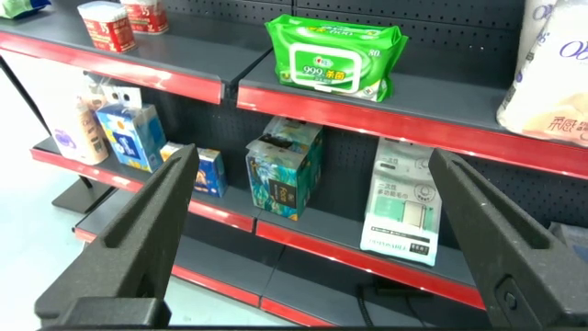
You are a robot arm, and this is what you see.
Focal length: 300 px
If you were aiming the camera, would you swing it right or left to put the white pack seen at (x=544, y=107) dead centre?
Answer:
right
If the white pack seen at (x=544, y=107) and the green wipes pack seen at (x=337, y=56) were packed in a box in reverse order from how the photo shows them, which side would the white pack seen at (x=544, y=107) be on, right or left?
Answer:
left
